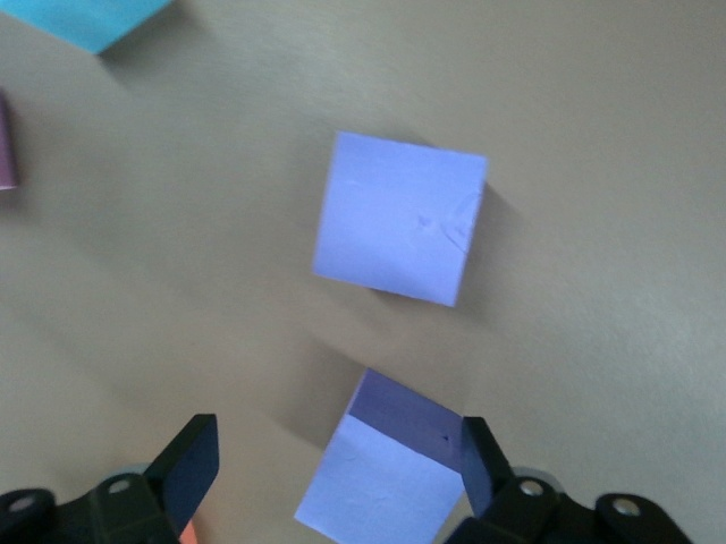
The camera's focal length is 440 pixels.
Suppose you list the objects from nearest to farthest relative to the camera. Is the purple foam cube at (402, 201) listed earlier than the purple block at (8, 181)?

yes

In a nearest-first ordering of the purple block at (8, 181) and the purple foam cube at (402, 201) by distance from the camera, would placing the purple foam cube at (402, 201) second be correct or wrong?

wrong

If a robot asked for the rightmost of the purple foam cube at (402, 201) and the purple block at (8, 181) picked the purple foam cube at (402, 201), did it make a mistake?

no

Suppose a caption reads 'the purple block at (8, 181) appears on the right side of the purple foam cube at (402, 201)'. Is the caption correct?

no

